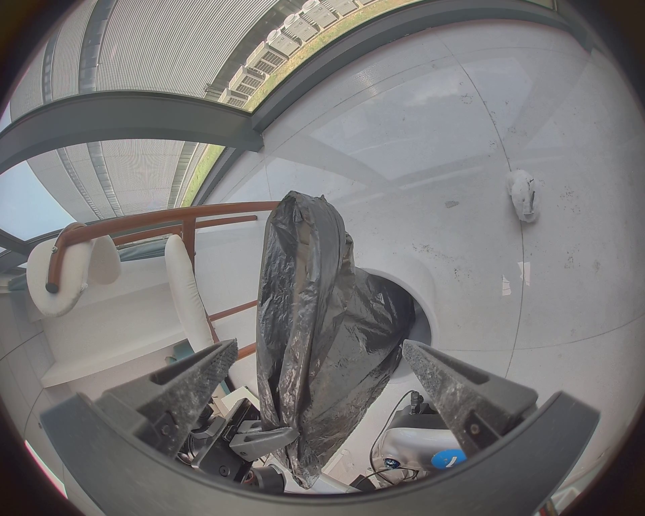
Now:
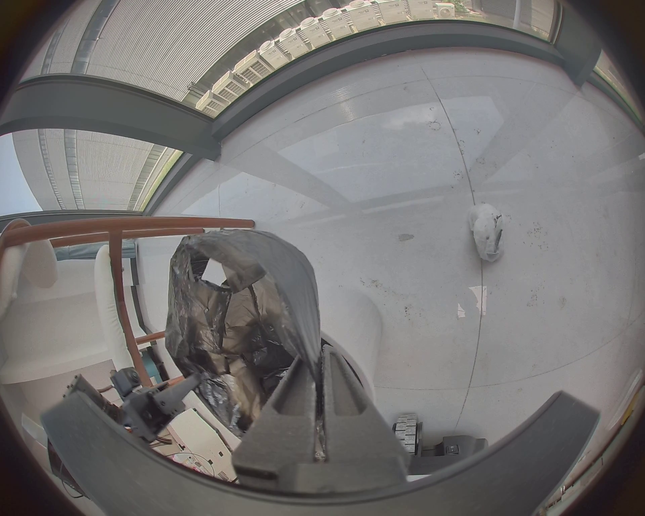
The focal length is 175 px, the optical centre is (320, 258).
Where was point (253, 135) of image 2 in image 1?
[294, 124]
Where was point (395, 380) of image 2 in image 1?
[446, 340]
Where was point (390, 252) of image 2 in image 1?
[438, 219]
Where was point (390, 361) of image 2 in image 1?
[441, 322]
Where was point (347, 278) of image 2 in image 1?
[400, 245]
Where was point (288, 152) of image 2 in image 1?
[332, 135]
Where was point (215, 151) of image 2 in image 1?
[258, 143]
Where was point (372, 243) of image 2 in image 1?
[421, 212]
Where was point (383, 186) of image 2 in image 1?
[427, 159]
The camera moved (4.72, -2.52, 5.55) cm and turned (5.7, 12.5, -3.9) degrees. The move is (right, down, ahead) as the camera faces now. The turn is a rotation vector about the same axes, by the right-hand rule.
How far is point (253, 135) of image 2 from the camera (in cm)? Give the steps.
Same point in image 1: (294, 124)
Lens distortion: too large to triangulate
Depth ≈ 52.4 cm
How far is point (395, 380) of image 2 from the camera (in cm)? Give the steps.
Same point in image 1: (446, 340)
Lens distortion: too large to triangulate
Depth ≈ 37.7 cm
